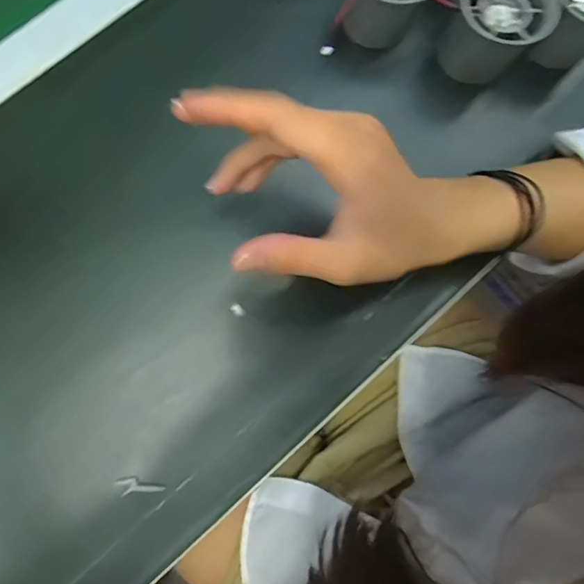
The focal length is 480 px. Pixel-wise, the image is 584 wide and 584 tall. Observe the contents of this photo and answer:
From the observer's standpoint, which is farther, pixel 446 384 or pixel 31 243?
pixel 446 384

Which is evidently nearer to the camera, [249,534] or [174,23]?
[174,23]

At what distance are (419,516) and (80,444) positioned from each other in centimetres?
29.4

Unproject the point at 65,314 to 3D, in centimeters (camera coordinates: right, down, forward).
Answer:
(-21.9, 2.1, 44.5)

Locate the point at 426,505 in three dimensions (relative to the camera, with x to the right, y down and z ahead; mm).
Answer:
(78, 126, 315)

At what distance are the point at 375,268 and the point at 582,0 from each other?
0.233 meters

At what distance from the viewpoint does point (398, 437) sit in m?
0.447

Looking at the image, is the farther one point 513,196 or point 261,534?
point 261,534

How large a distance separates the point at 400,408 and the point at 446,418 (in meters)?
0.038

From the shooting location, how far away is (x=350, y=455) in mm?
468

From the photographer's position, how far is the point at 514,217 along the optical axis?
0.256m

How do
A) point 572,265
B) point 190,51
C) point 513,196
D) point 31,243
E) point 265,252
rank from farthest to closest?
1. point 31,243
2. point 190,51
3. point 572,265
4. point 513,196
5. point 265,252

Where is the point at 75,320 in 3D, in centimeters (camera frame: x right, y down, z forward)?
(-21.0, 2.7, 44.8)

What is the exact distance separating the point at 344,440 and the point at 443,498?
0.556 ft

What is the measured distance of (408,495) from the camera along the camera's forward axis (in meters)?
0.343

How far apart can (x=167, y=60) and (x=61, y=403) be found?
0.322 meters

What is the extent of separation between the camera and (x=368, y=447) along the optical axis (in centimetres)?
46.4

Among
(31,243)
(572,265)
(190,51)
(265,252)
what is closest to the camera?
(265,252)

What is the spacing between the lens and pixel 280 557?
0.451 metres

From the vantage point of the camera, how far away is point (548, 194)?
0.271 metres

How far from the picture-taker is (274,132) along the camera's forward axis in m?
0.189

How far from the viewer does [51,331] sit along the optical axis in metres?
0.438

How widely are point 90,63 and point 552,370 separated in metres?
0.414
